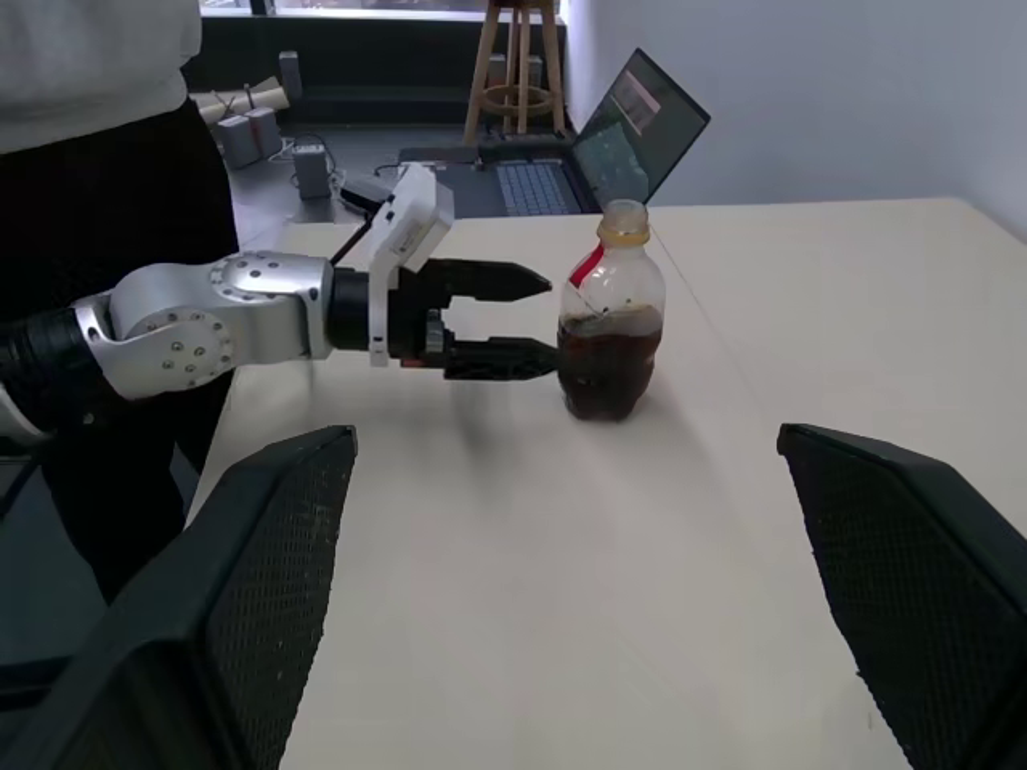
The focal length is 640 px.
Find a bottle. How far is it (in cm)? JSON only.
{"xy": [615, 292], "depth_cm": 38.3}
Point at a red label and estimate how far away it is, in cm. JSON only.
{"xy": [594, 257], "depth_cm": 38.9}
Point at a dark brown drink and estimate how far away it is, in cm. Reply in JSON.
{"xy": [607, 352], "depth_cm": 40.3}
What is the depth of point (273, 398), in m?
0.467
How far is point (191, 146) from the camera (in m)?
0.621
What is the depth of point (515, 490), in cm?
40.8
